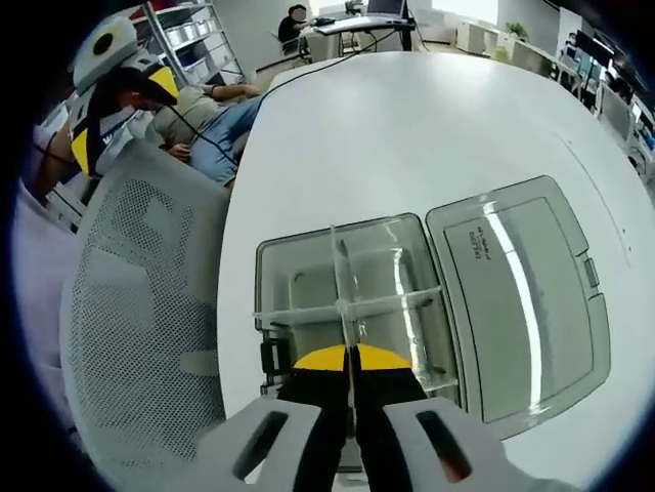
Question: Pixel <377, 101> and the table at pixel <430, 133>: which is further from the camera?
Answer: Pixel <377, 101> is deeper.

